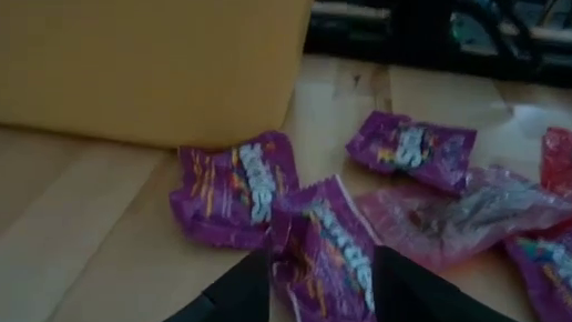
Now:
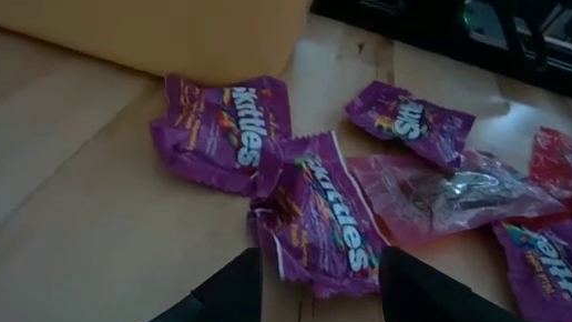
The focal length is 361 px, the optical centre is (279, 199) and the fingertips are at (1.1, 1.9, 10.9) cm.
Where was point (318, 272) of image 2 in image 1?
[337, 319]
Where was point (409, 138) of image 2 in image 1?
[411, 167]
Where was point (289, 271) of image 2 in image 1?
out of view
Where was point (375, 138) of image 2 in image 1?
[379, 172]
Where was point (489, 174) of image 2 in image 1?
[497, 188]
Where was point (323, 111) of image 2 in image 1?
[328, 153]
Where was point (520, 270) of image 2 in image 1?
[539, 287]
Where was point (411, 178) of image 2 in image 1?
[419, 207]
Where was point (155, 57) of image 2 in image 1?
[166, 131]
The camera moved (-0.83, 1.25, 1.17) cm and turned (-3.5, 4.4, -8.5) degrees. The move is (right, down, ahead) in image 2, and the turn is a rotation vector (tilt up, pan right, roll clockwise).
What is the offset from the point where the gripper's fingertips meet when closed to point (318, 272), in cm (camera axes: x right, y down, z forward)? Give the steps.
Match in image 1: (337, 319)
Lens distortion: small
Without the rotation = (337, 319) rotated by (3.5, -4.4, 8.5) degrees = (292, 299)
Parallax in y = 299 - 272 = 27 px
Pixels from centre = 299 - 199 = 100 px
Depth = (focal length * move down - pixels from centre * move ahead) / parallax = (361 * 1.25 - 100 * 1.17) / 27 = (451.25 - 117) / 27 = 334.25 / 27 = 12.4 cm
Right of the camera = (x - centre x) * depth / focal length = (318 - 279) * 12.4 / 361 = 1.3 cm
Down from the camera = (y - centre y) * depth / focal length = (272 - 199) * 12.4 / 361 = 2.5 cm
Offset = (right, down, depth) - fingertips = (1.3, 2.5, 12.4) - (1.1, 1.9, 10.9) = (0.2, 0.6, 1.5) cm
Between the fingers? maybe
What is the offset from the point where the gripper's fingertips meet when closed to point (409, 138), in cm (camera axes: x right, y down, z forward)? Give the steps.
Match in image 1: (411, 167)
Lens distortion: small
Without the rotation = (411, 167) rotated by (3.5, -4.4, 8.5) degrees = (386, 163)
Parallax in y = 163 - 138 = 25 px
Pixels from centre = 163 - 199 = -36 px
Depth = (focal length * move down - pixels from centre * move ahead) / parallax = (361 * 1.25 - (-36) * 1.17) / 25 = (451.25 - (-42.12)) / 25 = 493.37 / 25 = 19.7 cm
Right of the camera = (x - centre x) * depth / focal length = (409 - 279) * 19.7 / 361 = 7.1 cm
Down from the camera = (y - centre y) * depth / focal length = (138 - 199) * 19.7 / 361 = -3.3 cm
Offset = (right, down, depth) - fingertips = (7.1, -3.3, 19.7) - (1.1, 1.9, 10.9) = (6.0, -5.2, 8.8) cm
Between the fingers? no
